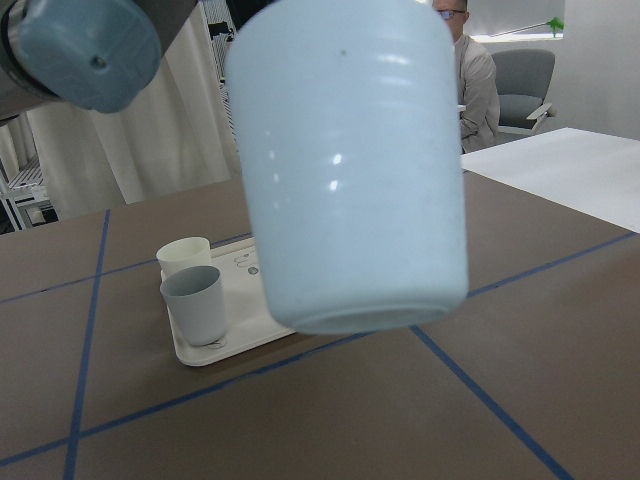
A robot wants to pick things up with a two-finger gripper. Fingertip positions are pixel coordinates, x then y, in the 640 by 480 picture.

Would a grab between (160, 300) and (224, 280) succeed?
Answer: Yes

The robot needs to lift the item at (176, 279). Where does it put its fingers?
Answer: [[161, 312], [231, 289]]

